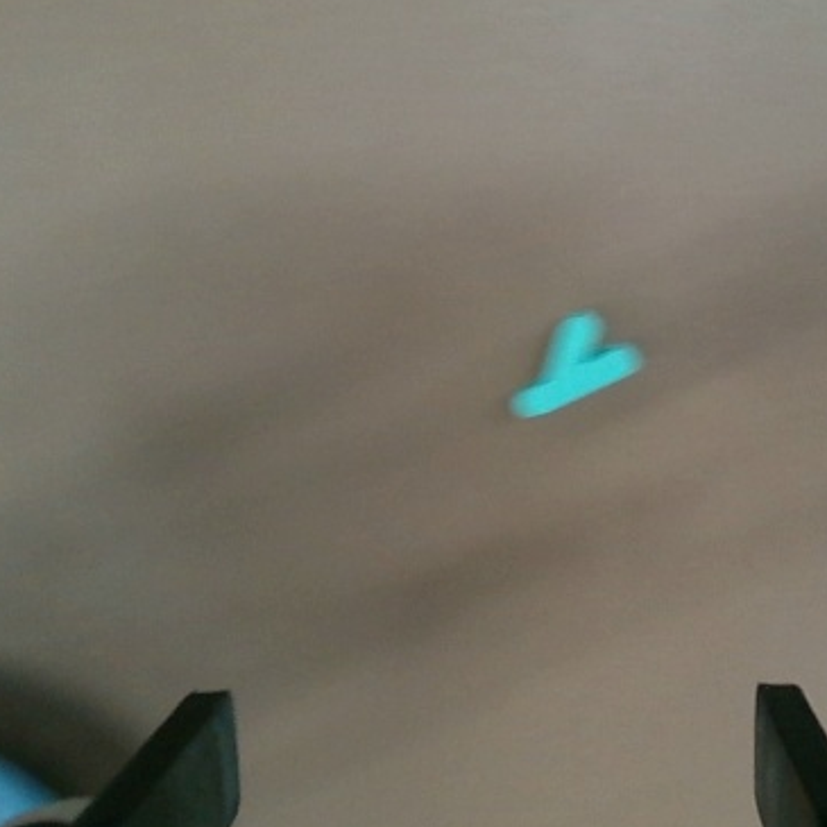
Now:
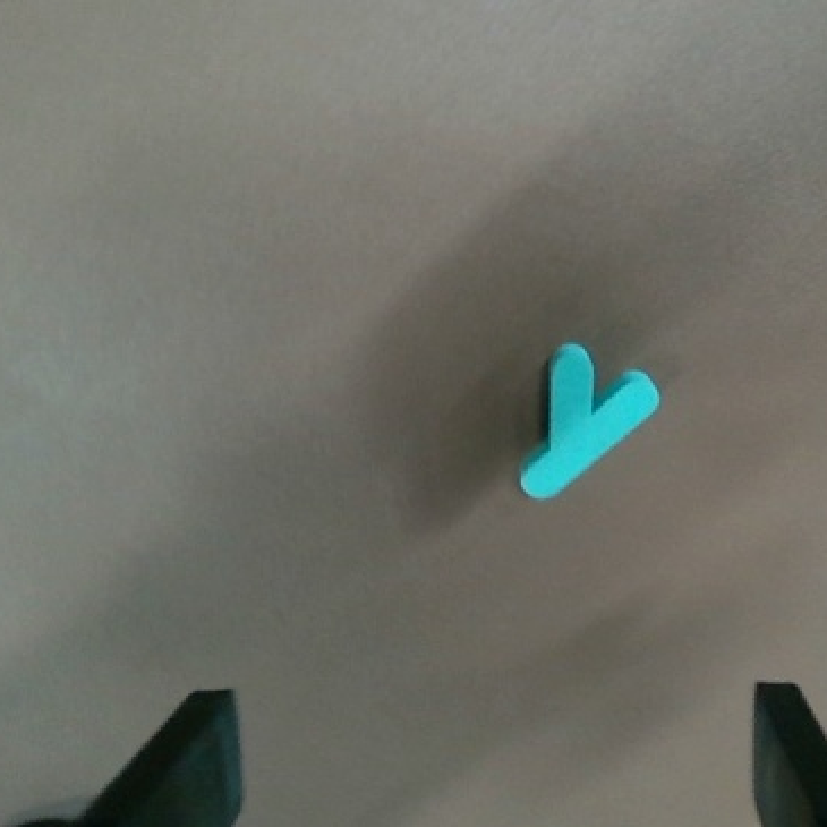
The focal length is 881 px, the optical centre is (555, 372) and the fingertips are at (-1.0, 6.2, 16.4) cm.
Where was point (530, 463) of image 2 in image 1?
[520, 391]
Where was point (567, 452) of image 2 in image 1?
[553, 388]
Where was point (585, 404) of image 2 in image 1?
[584, 353]
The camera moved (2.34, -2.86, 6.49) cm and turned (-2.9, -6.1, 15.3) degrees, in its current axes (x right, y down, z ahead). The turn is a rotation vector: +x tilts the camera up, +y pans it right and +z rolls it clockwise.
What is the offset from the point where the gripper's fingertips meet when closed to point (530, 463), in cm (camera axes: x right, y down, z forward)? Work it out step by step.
In image 1: (520, 391)
Lens distortion: small
Without the rotation = (520, 391) rotated by (2.9, 6.1, -15.3) degrees = (613, 343)
Parallax in y = 343 - 463 = -120 px
Pixels from centre = 343 - 372 = -29 px
Depth = (focal length * move down - pixels from centre * move ahead) / parallax = (881 * (-2.86) - (-29) * 6.49) / (-120) = (-2519.66 - (-188.21)) / (-120) = -2331.45 / (-120) = 19.4 cm
Right of the camera = (x - centre x) * depth / focal length = (530 - 555) * 19.4 / 881 = -0.6 cm
Down from the camera = (y - centre y) * depth / focal length = (463 - 372) * 19.4 / 881 = 2.0 cm
From the fingertips = (right, down, depth) - fingertips = (-0.6, 2.0, 19.4) - (-1.0, 6.2, 16.4) = (0.4, -4.2, 3.0) cm
Is that point where the fingertips would close? no
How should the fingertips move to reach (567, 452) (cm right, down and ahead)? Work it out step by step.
In image 1: (553, 388)
Lens distortion: small
Without the rotation = (553, 388) rotated by (2.9, 6.1, -15.3) degrees = (644, 331)
Parallax in y = 331 - 452 = -121 px
Pixels from centre = 331 - 372 = -41 px
Depth = (focal length * move down - pixels from centre * move ahead) / parallax = (881 * (-2.86) - (-41) * 6.49) / (-121) = (-2519.66 - (-266.09)) / (-121) = -2253.57 / (-121) = 18.6 cm
Right of the camera = (x - centre x) * depth / focal length = (567 - 555) * 18.6 / 881 = 0.3 cm
Down from the camera = (y - centre y) * depth / focal length = (452 - 372) * 18.6 / 881 = 1.7 cm
From the fingertips = (right, down, depth) - fingertips = (0.3, 1.7, 18.6) - (-1.0, 6.2, 16.4) = (1.3, -4.5, 2.2) cm
Is that point where the fingertips would close? no
